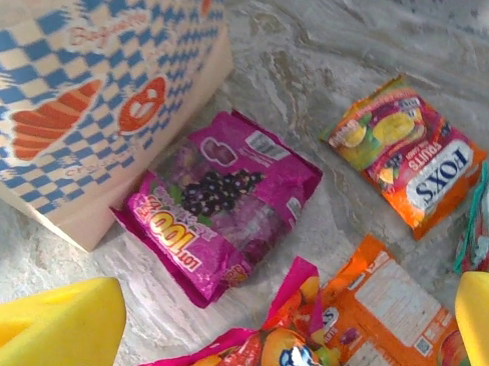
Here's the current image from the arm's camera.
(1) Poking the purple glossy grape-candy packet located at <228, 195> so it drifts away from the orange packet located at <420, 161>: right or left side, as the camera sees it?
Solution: right
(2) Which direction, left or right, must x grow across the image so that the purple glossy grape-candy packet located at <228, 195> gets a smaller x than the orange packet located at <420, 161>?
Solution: right
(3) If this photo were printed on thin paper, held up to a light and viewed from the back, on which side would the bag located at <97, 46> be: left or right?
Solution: right
